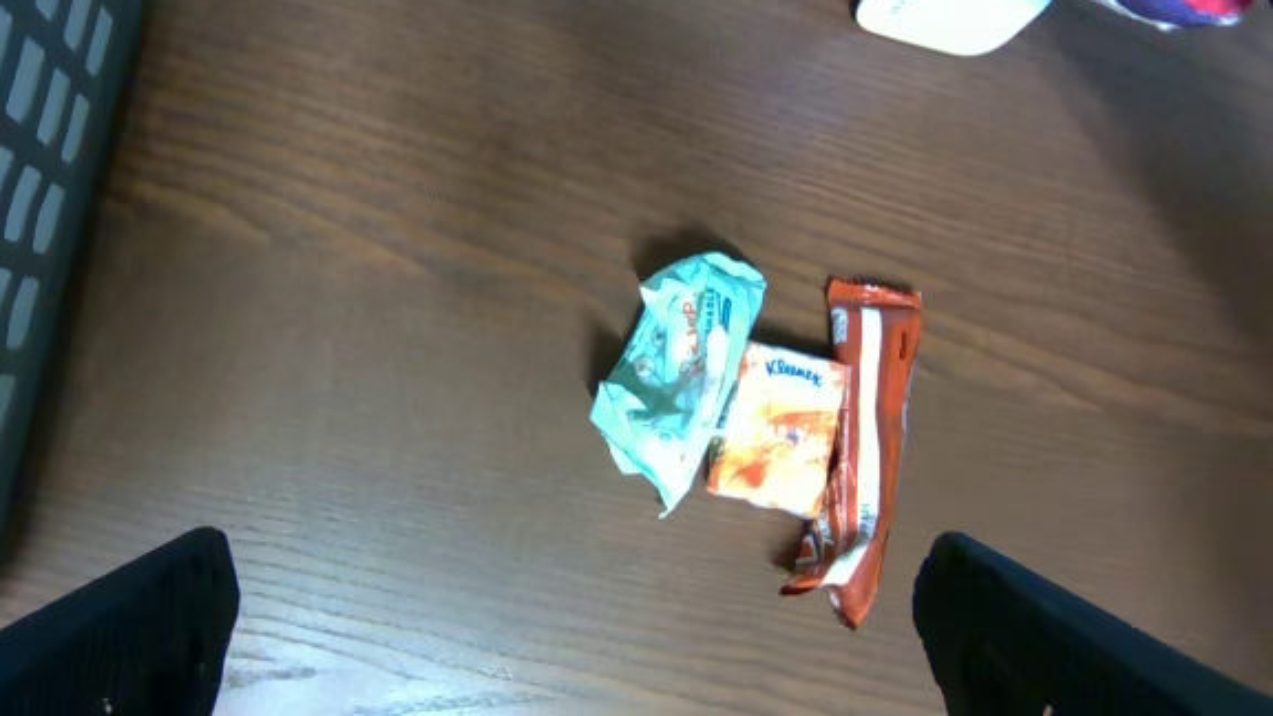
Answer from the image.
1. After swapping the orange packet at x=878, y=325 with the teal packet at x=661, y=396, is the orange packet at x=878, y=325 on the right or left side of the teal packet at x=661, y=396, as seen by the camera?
left
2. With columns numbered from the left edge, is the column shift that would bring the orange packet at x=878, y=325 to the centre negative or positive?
negative
